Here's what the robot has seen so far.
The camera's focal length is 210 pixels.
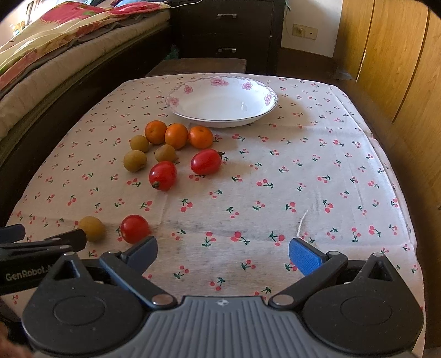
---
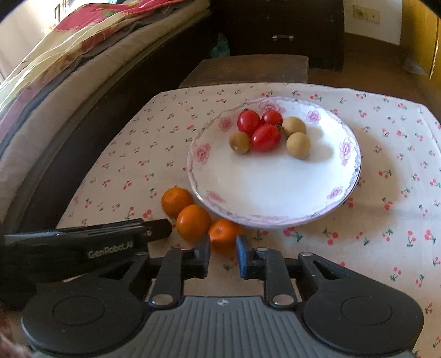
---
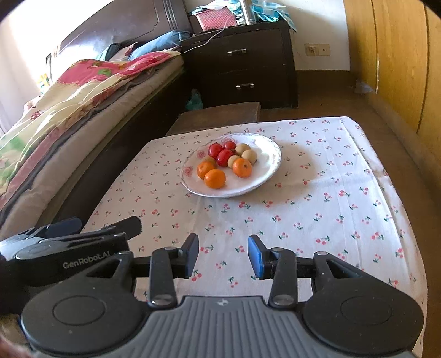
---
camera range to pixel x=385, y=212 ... 9 in
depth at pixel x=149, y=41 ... 40 in
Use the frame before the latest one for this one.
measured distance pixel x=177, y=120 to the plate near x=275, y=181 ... 8 in
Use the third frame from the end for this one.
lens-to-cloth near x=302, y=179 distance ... 9 in
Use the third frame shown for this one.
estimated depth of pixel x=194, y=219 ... 13 in
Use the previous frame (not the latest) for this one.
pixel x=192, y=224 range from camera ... 7 in
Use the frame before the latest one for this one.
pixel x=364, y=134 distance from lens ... 8 in
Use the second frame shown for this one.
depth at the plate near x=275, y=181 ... 8 in
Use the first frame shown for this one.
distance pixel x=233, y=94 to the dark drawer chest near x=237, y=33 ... 29 in
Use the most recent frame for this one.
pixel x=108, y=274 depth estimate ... 3 in
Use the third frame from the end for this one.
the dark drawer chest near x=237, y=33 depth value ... 31 in
